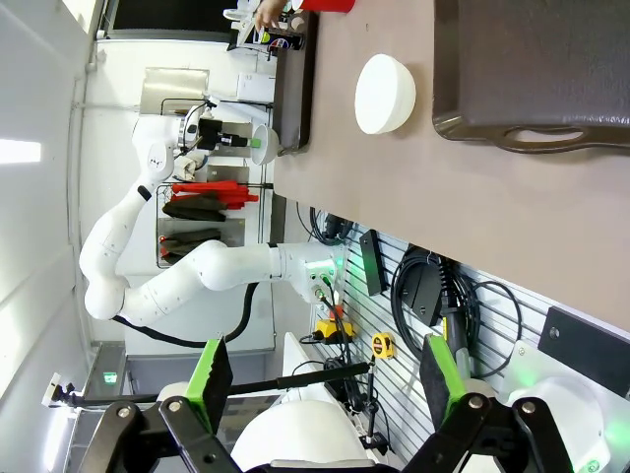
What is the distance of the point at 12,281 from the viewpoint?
226.4cm

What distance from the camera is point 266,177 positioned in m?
4.47

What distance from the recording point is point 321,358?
3.547 ft

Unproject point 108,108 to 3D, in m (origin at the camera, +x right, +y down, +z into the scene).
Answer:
(-2.556, -1.667, 3.657)

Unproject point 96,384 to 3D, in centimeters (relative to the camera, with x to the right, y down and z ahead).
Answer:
(-301.9, 193.7, 399.3)

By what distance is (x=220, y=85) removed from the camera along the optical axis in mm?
3966

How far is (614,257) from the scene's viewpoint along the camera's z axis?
0.21m

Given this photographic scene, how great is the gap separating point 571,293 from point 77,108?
15.385 feet

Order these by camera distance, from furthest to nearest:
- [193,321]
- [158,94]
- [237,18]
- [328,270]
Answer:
[193,321], [158,94], [237,18], [328,270]

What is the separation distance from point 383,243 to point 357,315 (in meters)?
0.22

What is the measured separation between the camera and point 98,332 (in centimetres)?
449.6

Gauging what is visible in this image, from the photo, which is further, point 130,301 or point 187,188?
point 187,188

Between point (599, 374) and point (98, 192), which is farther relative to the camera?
point (98, 192)

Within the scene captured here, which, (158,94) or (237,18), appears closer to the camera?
(237,18)

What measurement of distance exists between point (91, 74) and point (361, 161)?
4523 mm

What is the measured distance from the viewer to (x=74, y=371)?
3661mm

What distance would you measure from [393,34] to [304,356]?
967mm

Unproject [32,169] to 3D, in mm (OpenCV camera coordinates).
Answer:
(-2661, -697, 2541)

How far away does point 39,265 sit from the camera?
2866mm

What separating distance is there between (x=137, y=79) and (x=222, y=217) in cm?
211.1

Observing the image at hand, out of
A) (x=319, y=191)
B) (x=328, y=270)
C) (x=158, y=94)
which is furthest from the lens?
(x=158, y=94)

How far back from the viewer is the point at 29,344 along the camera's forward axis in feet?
8.25

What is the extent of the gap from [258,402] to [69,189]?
3317 mm
